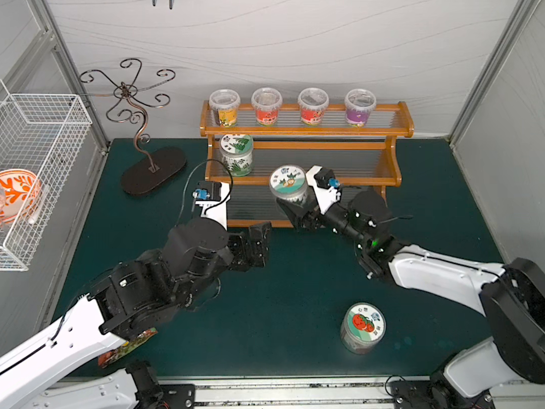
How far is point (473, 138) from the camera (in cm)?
122.7
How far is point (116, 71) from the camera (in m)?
0.948
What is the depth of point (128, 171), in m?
1.125
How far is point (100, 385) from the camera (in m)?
0.594
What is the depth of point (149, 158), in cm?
111.4
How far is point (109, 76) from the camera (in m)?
0.941
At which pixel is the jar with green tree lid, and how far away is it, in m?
(237, 148), 0.895 m
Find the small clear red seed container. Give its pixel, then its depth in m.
(266, 102), 0.837 m
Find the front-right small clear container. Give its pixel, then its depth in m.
(359, 102), 0.842 m
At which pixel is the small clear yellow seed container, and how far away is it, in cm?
(225, 102), 82.8 cm
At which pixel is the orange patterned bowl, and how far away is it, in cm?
(21, 187), 69.2 cm
